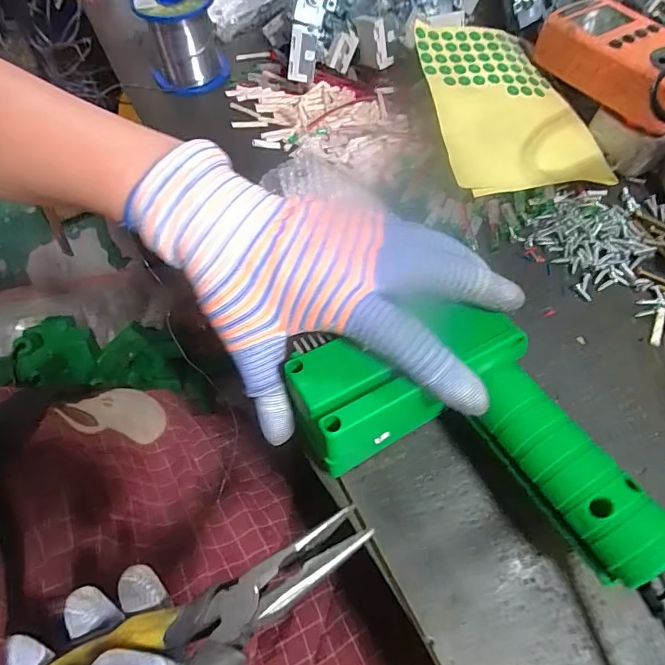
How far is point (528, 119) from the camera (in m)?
0.34
